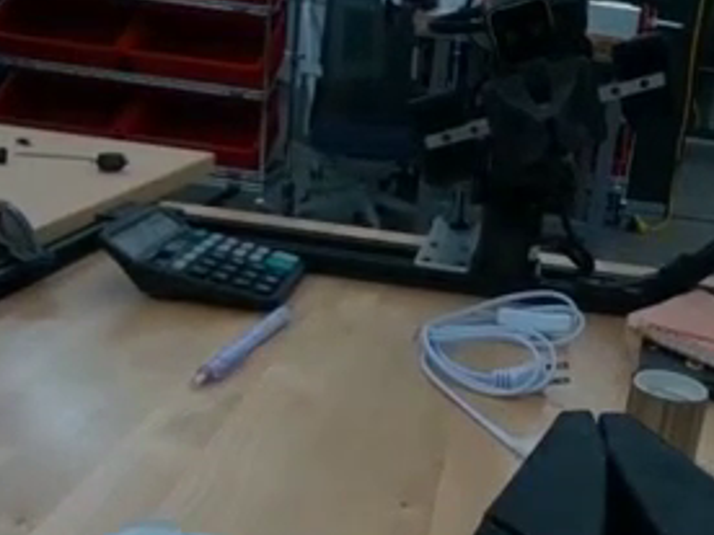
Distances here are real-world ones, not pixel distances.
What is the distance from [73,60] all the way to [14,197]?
227.1cm

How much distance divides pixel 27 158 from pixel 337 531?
812 millimetres

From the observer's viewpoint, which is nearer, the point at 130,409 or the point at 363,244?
the point at 130,409

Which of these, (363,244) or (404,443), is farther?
(363,244)

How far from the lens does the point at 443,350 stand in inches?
25.32

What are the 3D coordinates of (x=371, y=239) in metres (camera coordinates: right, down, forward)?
(0.018, -0.028, 0.850)

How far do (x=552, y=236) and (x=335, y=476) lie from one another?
364 millimetres

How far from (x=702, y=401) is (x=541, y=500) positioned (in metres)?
0.385

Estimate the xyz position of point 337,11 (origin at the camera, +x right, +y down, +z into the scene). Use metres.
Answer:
(-0.060, -1.007, 3.411)

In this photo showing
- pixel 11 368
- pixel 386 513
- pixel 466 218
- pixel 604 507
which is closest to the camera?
pixel 604 507

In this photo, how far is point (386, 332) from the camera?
2.261 feet

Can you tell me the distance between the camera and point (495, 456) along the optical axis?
51.0cm

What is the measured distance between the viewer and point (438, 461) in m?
0.500

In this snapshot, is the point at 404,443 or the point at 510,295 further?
the point at 510,295

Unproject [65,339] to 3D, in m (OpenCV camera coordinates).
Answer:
(-0.198, 0.052, 0.630)

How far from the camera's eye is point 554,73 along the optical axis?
595mm

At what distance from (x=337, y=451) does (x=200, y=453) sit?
3.03 inches

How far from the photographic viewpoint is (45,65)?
2.961m

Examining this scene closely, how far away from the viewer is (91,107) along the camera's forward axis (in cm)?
315.8

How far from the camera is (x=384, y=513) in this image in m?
0.444

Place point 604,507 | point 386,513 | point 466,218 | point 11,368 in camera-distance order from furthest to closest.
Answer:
point 466,218, point 11,368, point 386,513, point 604,507

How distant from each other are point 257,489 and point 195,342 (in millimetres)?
204

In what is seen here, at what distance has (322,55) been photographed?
344.3 centimetres
